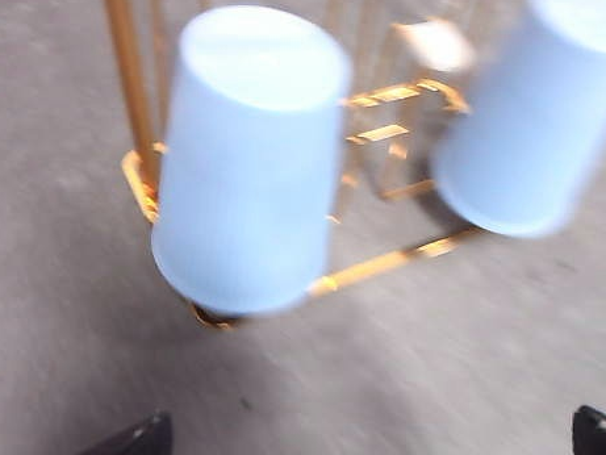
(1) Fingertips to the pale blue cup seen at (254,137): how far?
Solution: 4.8 inches
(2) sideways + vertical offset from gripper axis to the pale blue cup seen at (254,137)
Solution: left by 1.6 inches, then up by 2.2 inches
